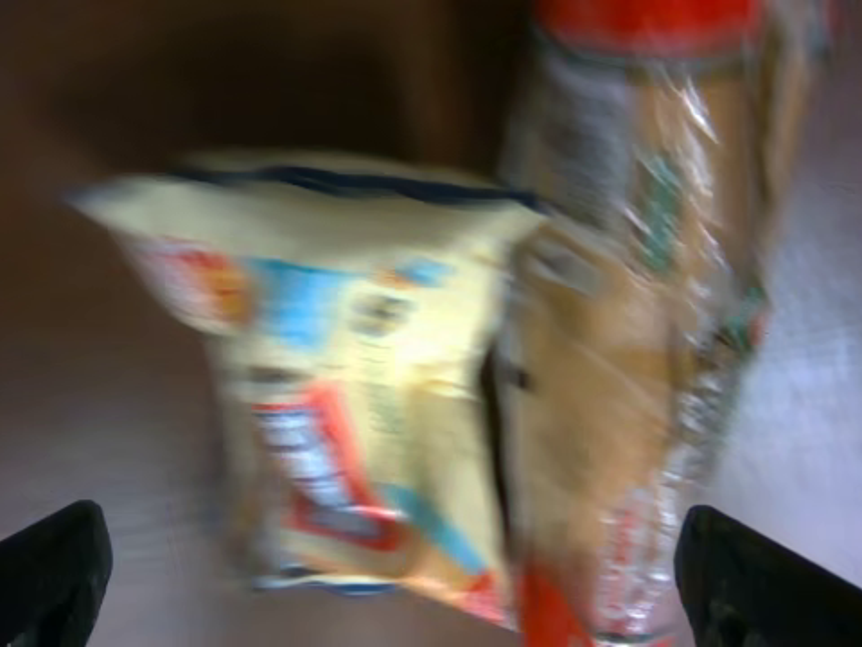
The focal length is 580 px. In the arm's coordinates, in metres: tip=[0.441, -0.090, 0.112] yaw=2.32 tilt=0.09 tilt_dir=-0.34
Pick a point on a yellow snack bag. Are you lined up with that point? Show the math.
Yellow snack bag: at (342, 360)
Going straight down, the gripper lands at: (420, 266)
Error right in the image ~ -0.019 m
Error up in the image ~ -0.008 m
Image right, in the arm's axes = (cos(yaw), sin(yaw)) = (cos(2.32), sin(2.32)) = (-0.681, 0.732)
Image up, in the arm's axes = (-sin(yaw), cos(yaw)) = (-0.732, -0.681)
Move = error right * image right + error up * image up = -0.019 * (-0.681, 0.732) + (-0.008) * (-0.732, -0.681) = (0.019, -0.008) m
New position = tip + move = (0.441, -0.090) + (0.019, -0.008) = (0.460, -0.098) m
Length of the move = sqrt(0.019**2 + (-0.008)**2) = 0.021 m
Lined up (within 0.02 m)? 0.021 >= 0.02, so no
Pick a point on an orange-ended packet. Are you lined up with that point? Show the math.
Orange-ended packet: at (647, 324)
Going straight down, the gripper lands at: (420, 266)
Error right in the image ~ 0.055 m
Error up in the image ~ 0.011 m, ignoring height (the point only appears below the landing spot because of the viewpoint)
Image right, in the arm's axes = (cos(yaw), sin(yaw)) = (cos(2.32), sin(2.32)) = (-0.681, 0.732)
Image up, in the arm's axes = (-sin(yaw), cos(yaw)) = (-0.732, -0.681)
Move = error right * image right + error up * image up = 0.055 * (-0.681, 0.732) + 0.011 * (-0.732, -0.681) = (-0.046, 0.033) m
New position = tip + move = (0.441, -0.090) + (-0.046, 0.033) = (0.395, -0.057) m
Length of the move = sqrt((-0.046)**2 + 0.033**2) = 0.057 m
Lined up (within 0.02 m)? 0.057 >= 0.02, so no
